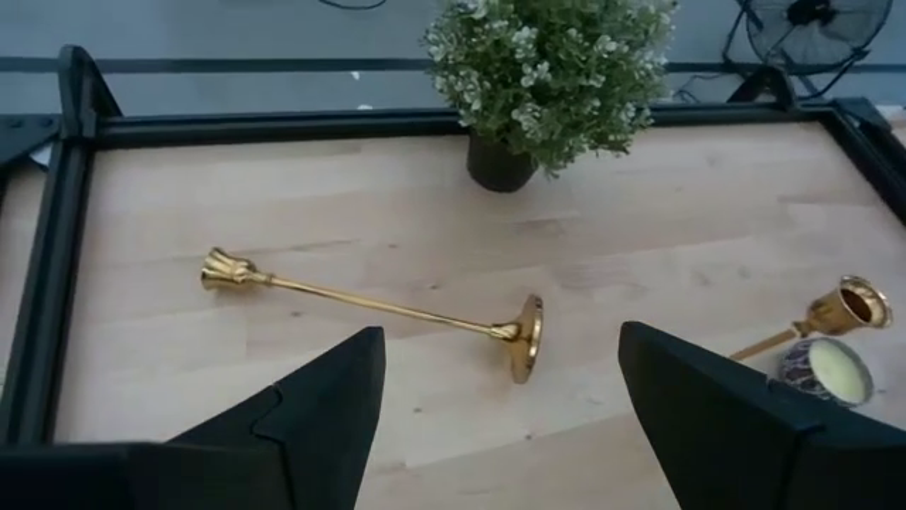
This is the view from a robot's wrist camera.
**Question:** Pick the item nearer the photo's left edge: the gold candlestick near 231,271 or the white tealight near 838,370?
**Answer:** the gold candlestick

**Question:** Would the gold candlestick near 231,271 appear on the left or right if this photo were shown mirrored?
**Answer:** right

**Question:** Ranking the objects by how close they appear to the image's bottom edge, closest first, does the gold candlestick near 231,271 rank above the white tealight near 838,370?
**Answer:** no

**Question:** If a perception system reported the white tealight near 838,370's side relative to the gripper in the camera view without error, which side would it report, left or right?
**Answer:** right

